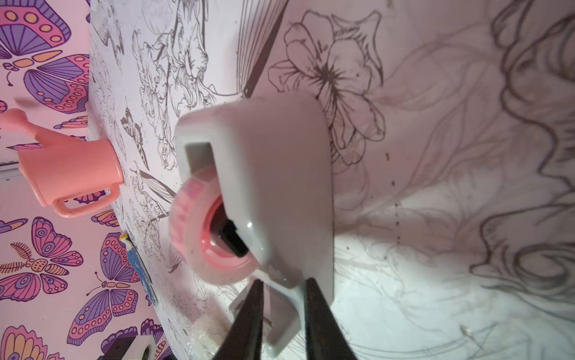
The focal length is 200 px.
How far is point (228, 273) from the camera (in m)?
0.085
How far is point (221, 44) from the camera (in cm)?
12.4
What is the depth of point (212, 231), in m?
0.077
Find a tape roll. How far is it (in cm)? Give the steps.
Position in the image: (206, 255)
Opposite edges: (183, 184), (228, 283)
Apparent size = √((228 − 183)² + (283 − 184)²) = 109 px
True size ≈ 4.3 cm
Depth = focal length × true size ÷ apparent size = 200 × 4.3 ÷ 109 = 7.9 cm
